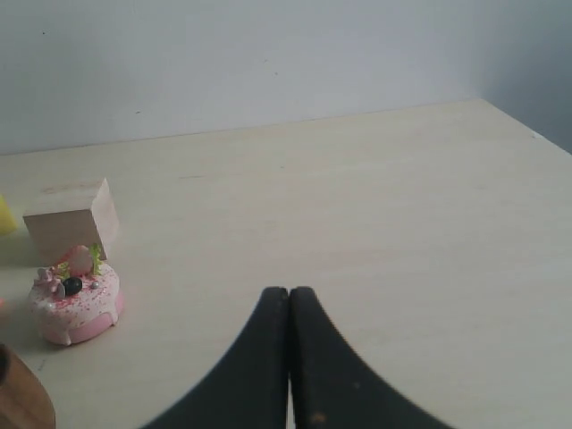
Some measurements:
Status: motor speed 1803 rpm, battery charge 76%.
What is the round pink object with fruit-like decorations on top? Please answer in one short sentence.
It appears to be a small decorated cake, probably a toy.
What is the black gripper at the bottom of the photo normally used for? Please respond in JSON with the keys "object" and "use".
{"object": "gripper", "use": "grasping and holding objects"}
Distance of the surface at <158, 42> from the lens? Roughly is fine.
0.61 meters
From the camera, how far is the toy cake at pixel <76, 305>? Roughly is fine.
0.33 meters
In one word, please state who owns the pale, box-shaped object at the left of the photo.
Unknown; the photo does not show who owns it.
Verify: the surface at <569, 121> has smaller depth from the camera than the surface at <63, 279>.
no
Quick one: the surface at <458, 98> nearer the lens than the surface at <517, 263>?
no
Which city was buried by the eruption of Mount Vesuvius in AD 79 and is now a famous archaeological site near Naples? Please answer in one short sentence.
The city was Pompeii.
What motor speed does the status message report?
1803 rpm
